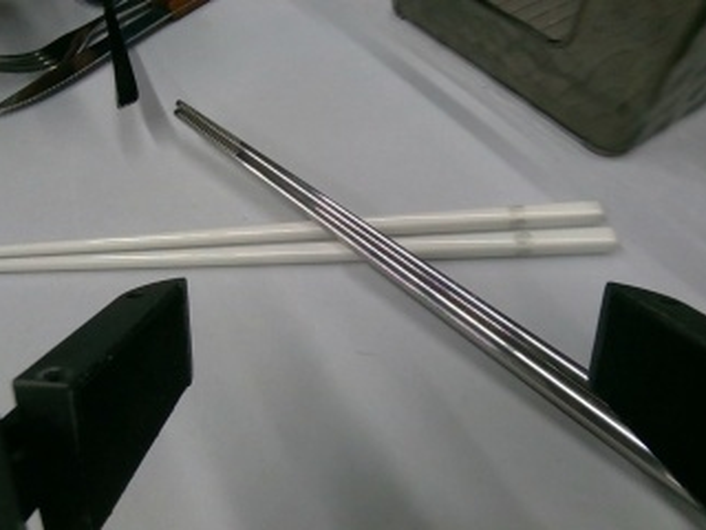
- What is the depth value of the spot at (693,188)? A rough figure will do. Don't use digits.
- eighteen centimetres
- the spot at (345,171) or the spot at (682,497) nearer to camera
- the spot at (682,497)
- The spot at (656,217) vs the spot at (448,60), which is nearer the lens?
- the spot at (656,217)
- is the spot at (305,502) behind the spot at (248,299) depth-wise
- no
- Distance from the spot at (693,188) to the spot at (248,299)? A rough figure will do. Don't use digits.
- seventeen centimetres
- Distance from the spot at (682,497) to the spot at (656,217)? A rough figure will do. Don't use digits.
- ten centimetres
